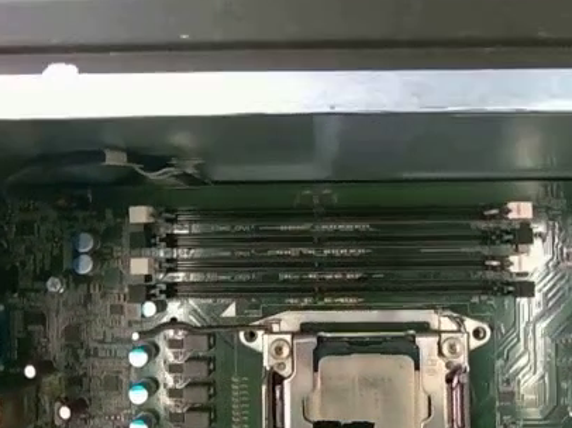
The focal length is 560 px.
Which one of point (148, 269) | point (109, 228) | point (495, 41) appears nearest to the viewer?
point (495, 41)

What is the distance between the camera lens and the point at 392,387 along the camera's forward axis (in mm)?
218

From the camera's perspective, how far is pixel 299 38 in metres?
0.084

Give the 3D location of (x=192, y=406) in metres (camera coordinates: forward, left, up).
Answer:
(0.228, 0.038, -0.079)

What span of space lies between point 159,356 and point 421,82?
182 millimetres

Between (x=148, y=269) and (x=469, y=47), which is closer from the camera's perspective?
(x=469, y=47)

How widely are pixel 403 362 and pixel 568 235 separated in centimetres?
8.6

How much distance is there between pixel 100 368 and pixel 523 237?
0.585ft

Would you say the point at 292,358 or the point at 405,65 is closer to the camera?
the point at 405,65

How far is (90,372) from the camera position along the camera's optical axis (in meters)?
0.233

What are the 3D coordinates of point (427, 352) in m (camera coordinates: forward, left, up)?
(0.219, -0.056, -0.055)

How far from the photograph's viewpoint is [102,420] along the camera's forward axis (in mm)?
231

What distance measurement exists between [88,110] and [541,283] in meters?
0.199

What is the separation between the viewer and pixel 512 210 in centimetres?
21.2

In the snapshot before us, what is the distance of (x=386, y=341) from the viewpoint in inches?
8.79

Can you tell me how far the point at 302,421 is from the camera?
21.9 centimetres

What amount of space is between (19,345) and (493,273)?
0.199 metres

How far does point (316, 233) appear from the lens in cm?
23.0

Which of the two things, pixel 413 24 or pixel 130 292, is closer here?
pixel 413 24

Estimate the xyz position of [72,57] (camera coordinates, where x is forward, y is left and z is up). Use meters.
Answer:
(0.087, 0.032, 0.024)

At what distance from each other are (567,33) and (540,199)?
0.160 metres

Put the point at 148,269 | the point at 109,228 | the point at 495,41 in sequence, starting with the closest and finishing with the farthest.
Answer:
1. the point at 495,41
2. the point at 148,269
3. the point at 109,228

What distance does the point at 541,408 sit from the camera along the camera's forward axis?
8.73 inches
